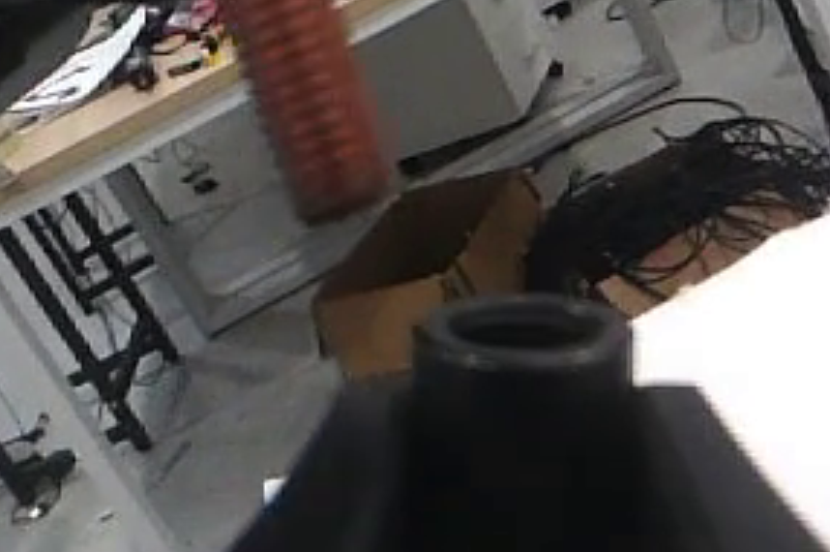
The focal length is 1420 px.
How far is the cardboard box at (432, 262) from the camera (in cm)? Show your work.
Real size ≈ 40.9 cm
Endpoints: (321, 338), (535, 194)
Size in the image = sqrt((535 - 321)^2 + (338 - 194)^2) = 258 px
Distance = focal length * real size / size in the image = 1420 * 40.9 / 258 = 225.1 cm
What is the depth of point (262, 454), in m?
2.359
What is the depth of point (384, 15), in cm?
177.5
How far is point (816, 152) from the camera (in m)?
2.227
